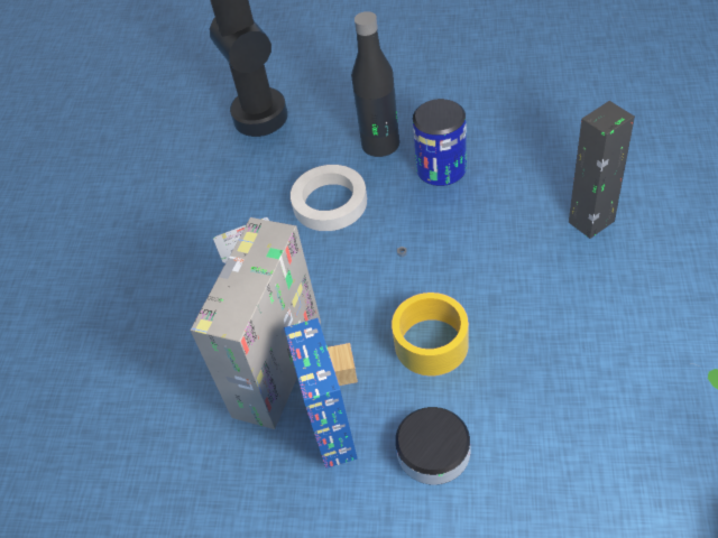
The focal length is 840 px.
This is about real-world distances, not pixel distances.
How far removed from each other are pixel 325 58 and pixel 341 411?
769 mm

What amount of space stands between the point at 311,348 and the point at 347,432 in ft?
0.361

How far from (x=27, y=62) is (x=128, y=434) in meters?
0.857

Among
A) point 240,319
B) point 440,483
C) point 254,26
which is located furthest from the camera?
point 254,26

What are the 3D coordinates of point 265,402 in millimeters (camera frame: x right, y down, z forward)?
(-109, 156, 977)

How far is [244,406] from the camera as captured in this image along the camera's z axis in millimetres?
1001

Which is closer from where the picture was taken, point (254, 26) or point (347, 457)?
point (347, 457)

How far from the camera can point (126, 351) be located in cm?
112.4

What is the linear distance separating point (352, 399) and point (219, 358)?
200 mm

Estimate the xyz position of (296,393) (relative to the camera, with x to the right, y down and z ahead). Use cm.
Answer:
(-7.8, 15.7, 105.4)

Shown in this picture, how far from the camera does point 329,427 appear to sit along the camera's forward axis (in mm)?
917

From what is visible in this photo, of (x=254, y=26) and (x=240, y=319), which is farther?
(x=254, y=26)

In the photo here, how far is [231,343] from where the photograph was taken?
883mm

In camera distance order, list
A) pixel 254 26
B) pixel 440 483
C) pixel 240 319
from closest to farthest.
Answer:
pixel 240 319, pixel 440 483, pixel 254 26

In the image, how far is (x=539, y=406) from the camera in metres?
1.008

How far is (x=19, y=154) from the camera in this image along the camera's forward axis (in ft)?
4.595

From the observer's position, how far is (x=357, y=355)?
3.542 feet

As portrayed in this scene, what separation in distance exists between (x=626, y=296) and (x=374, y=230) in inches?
13.91

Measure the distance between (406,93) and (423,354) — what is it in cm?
53.8

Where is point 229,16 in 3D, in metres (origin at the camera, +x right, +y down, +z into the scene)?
(-0.185, -0.361, 1.197)

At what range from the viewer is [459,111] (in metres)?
1.180

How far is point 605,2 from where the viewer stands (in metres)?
1.472
